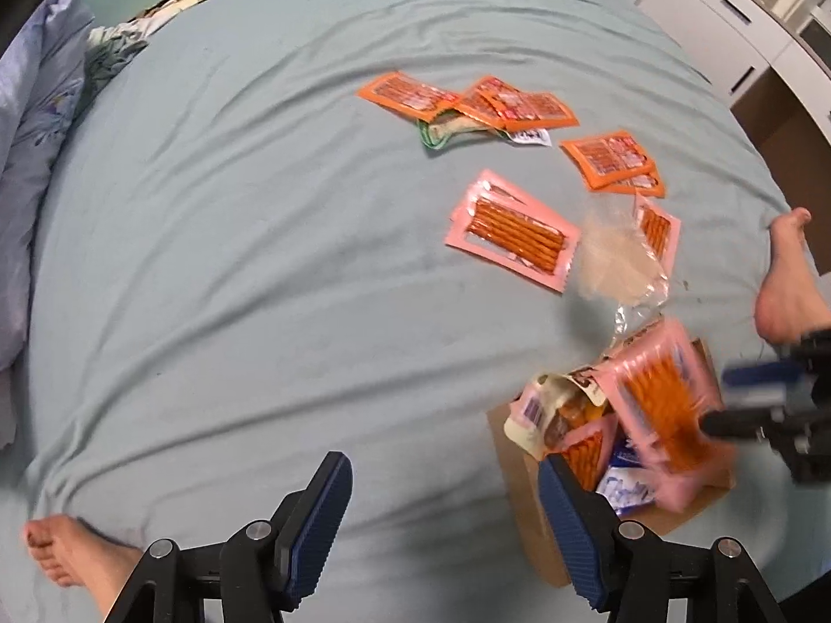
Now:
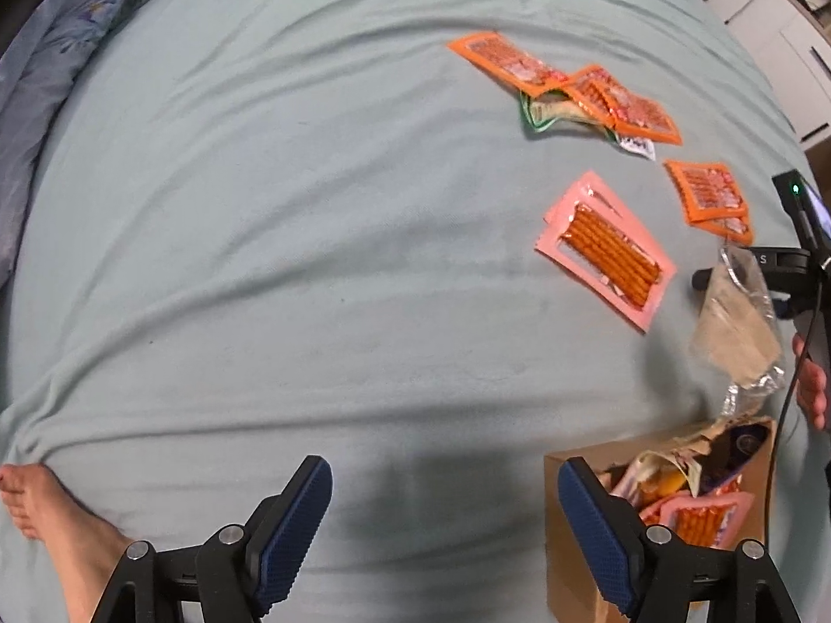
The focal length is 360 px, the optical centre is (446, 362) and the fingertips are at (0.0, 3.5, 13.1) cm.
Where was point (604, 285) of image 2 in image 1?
[512, 260]
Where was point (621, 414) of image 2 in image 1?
[553, 365]
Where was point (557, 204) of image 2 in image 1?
[460, 204]
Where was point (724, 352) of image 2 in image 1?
[606, 281]
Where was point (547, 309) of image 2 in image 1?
[465, 289]
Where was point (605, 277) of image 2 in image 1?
[512, 254]
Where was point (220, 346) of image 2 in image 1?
[211, 366]
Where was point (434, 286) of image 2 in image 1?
[367, 289]
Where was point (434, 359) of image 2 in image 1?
[376, 346]
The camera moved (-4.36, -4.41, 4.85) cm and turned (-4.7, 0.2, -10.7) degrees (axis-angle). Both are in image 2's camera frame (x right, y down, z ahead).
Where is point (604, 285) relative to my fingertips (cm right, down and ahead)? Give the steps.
Match in image 1: (512, 260)
Lens distortion: too large to triangulate
Estimated depth ~ 24.6 cm
Right of the camera ~ 11.8 cm
Down from the camera ~ -5.8 cm
Offset = (right, down, depth) - fingertips = (11.8, -5.8, 24.6) - (0.0, 3.5, 13.1) = (11.8, -9.3, 11.5) cm
If I closed now, would that point be between the fingertips? no
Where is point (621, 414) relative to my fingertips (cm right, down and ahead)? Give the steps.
Match in image 1: (553, 365)
Lens distortion: too large to triangulate
Estimated depth ~ 24.2 cm
Right of the camera ~ 12.9 cm
Down from the camera ~ 3.8 cm
Offset = (right, down, depth) - fingertips = (12.9, 3.8, 24.2) - (0.0, 3.5, 13.1) = (12.9, 0.3, 11.1) cm
If I closed now, would that point be between the fingertips? no
